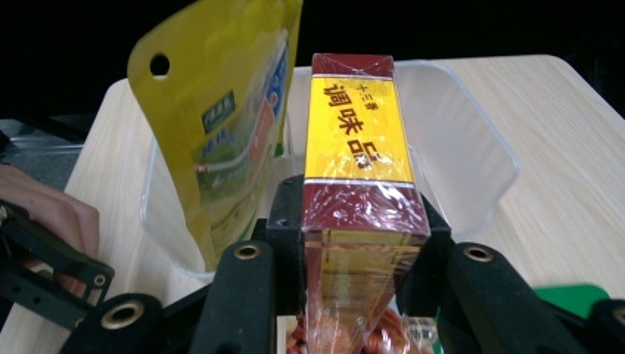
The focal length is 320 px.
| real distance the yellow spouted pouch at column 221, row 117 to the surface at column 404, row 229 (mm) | 87 |
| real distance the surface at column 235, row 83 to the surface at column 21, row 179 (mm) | 142 |
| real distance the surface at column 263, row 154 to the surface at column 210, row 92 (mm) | 82 |
